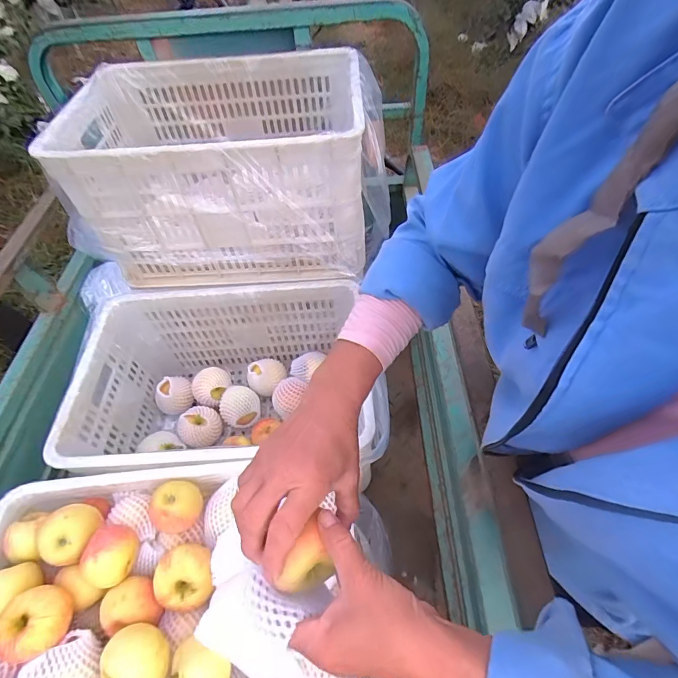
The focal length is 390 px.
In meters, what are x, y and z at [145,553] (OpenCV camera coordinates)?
(-0.280, 0.310, 0.559)

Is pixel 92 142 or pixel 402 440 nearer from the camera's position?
pixel 92 142

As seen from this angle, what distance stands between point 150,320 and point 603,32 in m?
0.878

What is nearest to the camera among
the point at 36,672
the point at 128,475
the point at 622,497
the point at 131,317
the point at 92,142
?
the point at 622,497

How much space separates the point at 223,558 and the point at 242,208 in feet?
1.820

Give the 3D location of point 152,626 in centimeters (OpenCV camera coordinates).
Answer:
(-23.6, 36.4, 49.0)

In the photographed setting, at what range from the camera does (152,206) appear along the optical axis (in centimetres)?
68.4

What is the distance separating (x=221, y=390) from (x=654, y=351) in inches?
34.40

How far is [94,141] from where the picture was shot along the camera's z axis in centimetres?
70.7

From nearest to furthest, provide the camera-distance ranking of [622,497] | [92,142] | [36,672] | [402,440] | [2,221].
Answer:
[622,497] → [36,672] → [92,142] → [402,440] → [2,221]

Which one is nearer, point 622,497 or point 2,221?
point 622,497

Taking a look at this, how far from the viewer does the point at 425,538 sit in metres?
0.759

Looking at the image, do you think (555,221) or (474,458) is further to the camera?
(474,458)

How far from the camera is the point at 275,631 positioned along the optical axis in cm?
28.4

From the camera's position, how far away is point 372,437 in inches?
25.25

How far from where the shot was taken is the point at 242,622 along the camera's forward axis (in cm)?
46.5

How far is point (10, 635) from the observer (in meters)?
0.449

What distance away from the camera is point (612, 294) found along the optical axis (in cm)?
18.5

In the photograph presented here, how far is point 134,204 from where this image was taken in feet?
2.221

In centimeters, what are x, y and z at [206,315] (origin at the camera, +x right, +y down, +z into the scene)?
(-29.8, -5.3, 87.4)

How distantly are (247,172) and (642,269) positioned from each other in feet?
1.928

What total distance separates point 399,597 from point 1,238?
2387mm

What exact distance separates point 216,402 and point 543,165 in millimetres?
849
